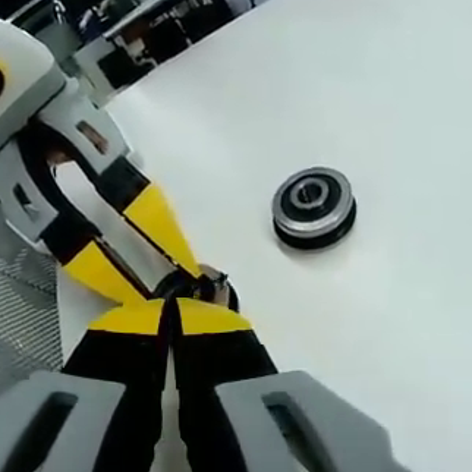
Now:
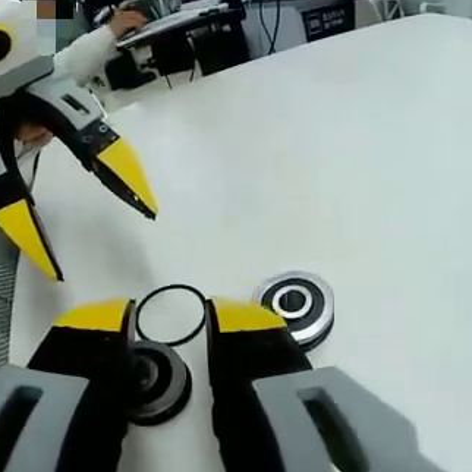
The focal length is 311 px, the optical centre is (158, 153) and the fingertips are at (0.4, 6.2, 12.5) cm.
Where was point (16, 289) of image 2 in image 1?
[59, 284]
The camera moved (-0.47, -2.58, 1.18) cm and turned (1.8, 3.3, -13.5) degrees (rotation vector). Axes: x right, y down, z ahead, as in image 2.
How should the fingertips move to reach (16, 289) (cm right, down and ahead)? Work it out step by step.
Match in image 1: (59, 284)
Lens distortion: too large to triangulate
Estimated depth ≈ 21.7 cm
Right of the camera ≈ -11.5 cm
Down from the camera ≈ 11.1 cm
From the fingertips = (right, down, depth) − fingertips = (-11.5, 11.1, 21.7) − (0.4, 6.2, 12.5) = (-11.9, 4.9, 9.2) cm
Between the fingers? no
